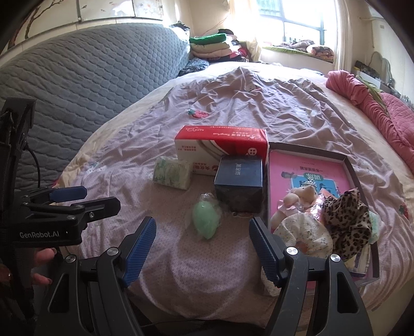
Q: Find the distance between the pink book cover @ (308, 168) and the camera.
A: 30.2 centimeters.
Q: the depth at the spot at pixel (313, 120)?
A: 44.9 centimeters.
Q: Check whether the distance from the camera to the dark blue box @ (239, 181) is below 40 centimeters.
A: Yes.
